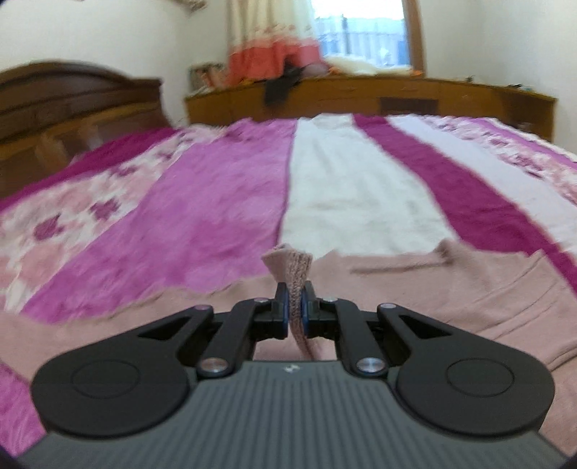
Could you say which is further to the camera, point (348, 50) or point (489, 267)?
point (348, 50)

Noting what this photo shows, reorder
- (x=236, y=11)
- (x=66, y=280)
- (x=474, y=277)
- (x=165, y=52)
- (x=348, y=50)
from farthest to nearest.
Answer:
(x=348, y=50) → (x=236, y=11) → (x=165, y=52) → (x=66, y=280) → (x=474, y=277)

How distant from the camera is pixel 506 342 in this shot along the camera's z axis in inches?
7.14

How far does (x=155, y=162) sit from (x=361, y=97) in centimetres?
185.8

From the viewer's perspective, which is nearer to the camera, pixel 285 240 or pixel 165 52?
pixel 285 240

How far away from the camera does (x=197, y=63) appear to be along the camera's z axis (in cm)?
221.0

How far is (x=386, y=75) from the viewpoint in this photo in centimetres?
201.0

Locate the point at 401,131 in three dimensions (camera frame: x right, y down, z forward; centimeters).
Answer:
(43.3, -36.5, 97.4)

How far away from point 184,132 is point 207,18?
185.3cm

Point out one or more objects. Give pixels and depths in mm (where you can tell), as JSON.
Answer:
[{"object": "low wooden cabinet", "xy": [396, 97], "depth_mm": 2067}, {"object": "dark wooden headboard", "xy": [72, 104]}, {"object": "pink knitted sweater", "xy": [468, 288], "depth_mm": 262}]

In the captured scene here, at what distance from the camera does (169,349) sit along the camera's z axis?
0.062m

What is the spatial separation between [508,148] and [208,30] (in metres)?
2.760

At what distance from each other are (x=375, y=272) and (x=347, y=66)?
7.812ft

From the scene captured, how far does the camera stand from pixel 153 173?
767mm

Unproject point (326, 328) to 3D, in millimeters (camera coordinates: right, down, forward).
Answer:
(13, 41, 98)

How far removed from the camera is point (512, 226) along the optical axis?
0.345m

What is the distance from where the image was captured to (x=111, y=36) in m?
1.052

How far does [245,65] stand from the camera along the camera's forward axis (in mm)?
2110
